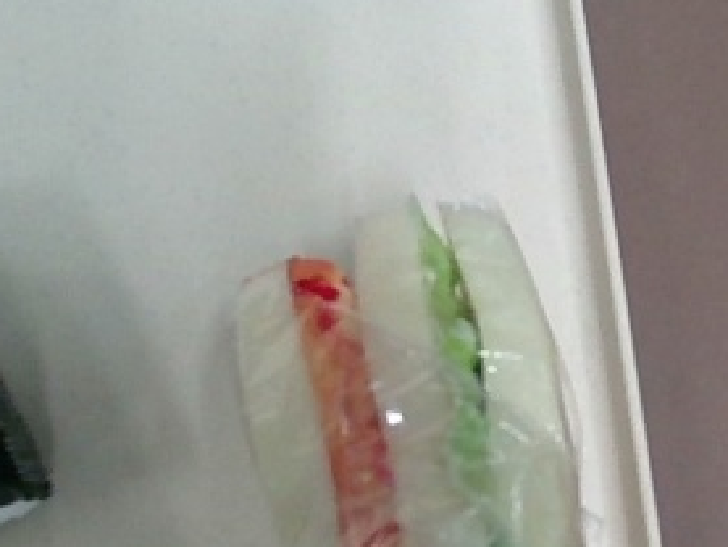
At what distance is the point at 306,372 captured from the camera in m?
0.183

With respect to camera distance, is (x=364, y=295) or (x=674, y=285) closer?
(x=364, y=295)

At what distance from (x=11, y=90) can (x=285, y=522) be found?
0.457 feet

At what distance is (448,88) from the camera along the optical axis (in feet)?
0.861

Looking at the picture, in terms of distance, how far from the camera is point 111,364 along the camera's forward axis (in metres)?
0.245

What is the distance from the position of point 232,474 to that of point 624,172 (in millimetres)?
124

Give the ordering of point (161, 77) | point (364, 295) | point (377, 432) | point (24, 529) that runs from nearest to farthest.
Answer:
point (377, 432) → point (364, 295) → point (24, 529) → point (161, 77)

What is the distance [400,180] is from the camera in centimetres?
25.7

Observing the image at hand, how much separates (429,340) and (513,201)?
3.53 inches

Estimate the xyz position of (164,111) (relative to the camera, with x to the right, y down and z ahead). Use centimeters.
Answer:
(-4.7, -3.8, 25.8)

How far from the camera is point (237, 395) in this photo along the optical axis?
24.4 cm

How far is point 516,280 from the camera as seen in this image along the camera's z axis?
193 millimetres

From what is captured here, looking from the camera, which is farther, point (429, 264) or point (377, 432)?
point (429, 264)

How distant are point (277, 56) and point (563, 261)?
0.286 ft

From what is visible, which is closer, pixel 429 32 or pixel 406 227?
pixel 406 227

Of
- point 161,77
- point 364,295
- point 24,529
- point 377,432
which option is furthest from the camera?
point 161,77

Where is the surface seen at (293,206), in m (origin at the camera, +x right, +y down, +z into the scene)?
(-0.016, -0.016, 0.254)

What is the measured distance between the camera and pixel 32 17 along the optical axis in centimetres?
26.1

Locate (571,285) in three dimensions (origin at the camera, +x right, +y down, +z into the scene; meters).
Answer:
(0.052, 0.003, 0.253)

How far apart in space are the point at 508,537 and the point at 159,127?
5.90 inches

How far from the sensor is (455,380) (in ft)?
0.556

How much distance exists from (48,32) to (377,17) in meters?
0.078

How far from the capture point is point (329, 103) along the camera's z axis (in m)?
0.260
